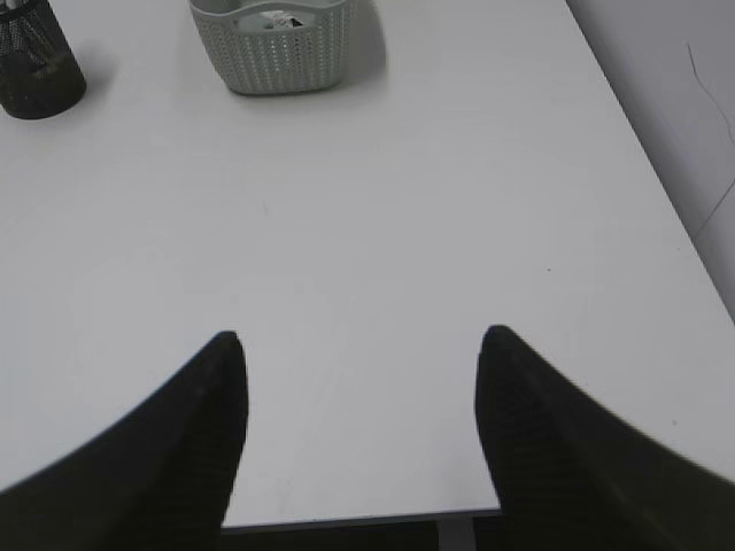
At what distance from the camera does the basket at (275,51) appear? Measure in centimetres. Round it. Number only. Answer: 49
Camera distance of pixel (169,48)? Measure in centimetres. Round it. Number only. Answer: 59
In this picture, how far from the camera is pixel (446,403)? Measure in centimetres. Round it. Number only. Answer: 35
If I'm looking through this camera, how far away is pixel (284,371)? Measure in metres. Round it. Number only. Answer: 0.36
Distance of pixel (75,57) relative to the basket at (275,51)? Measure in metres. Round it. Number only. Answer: 0.20
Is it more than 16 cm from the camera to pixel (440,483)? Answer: Yes.
